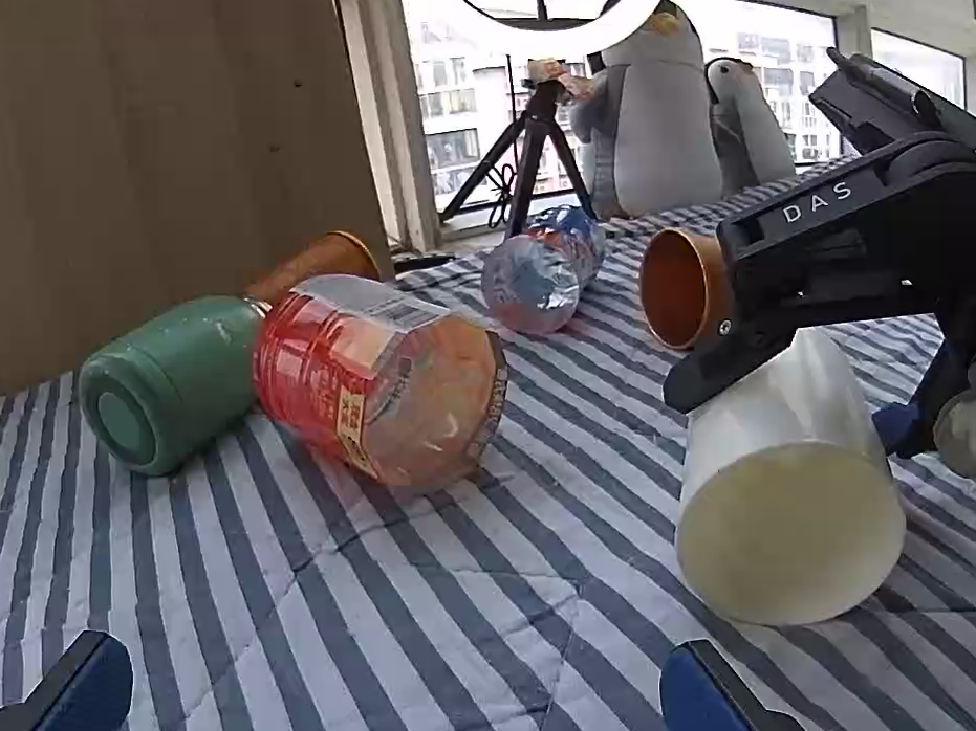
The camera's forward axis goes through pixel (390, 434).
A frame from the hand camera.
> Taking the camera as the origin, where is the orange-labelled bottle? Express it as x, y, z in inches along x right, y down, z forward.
(-0.1, -1.0, 9.8)
